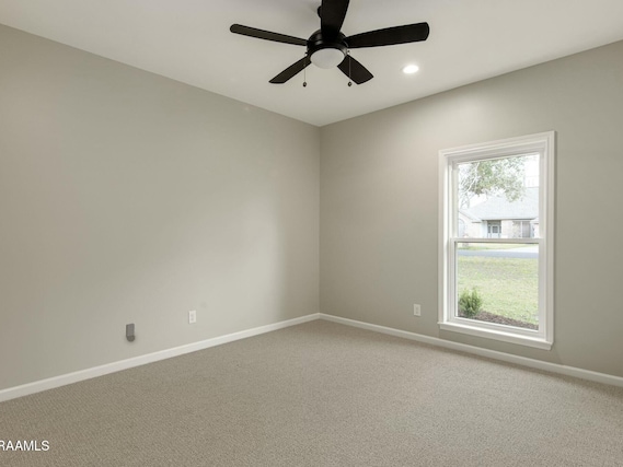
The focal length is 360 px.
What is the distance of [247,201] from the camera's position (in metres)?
4.12

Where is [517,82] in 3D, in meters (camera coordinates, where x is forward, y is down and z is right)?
(3.32, -1.36, 1.84)

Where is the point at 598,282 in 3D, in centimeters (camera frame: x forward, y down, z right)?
(294, 39, 226)

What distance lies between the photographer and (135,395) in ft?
8.60

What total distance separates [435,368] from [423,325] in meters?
0.78

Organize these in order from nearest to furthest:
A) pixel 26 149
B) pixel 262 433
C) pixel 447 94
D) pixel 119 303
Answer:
pixel 262 433
pixel 26 149
pixel 119 303
pixel 447 94

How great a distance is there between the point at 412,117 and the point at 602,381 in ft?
9.59

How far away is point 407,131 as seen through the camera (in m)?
4.07

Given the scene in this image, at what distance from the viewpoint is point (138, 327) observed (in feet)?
10.6

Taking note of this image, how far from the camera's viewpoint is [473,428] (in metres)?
2.25

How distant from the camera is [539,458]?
6.46 ft

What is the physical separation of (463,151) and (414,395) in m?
2.35

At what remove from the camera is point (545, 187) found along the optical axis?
3.19 meters

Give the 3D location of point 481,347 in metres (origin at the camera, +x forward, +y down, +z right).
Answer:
(3.57, 1.10, 1.64)

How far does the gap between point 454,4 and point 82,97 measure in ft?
9.36

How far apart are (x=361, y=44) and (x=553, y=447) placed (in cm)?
260

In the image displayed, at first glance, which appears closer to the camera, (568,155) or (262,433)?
(262,433)

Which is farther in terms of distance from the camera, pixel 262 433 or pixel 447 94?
pixel 447 94

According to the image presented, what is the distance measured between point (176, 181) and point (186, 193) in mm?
149

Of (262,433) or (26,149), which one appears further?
(26,149)

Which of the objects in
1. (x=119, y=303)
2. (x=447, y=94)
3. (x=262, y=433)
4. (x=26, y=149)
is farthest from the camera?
(x=447, y=94)

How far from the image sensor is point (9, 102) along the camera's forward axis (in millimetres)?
2549

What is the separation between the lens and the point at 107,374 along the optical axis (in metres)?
2.98
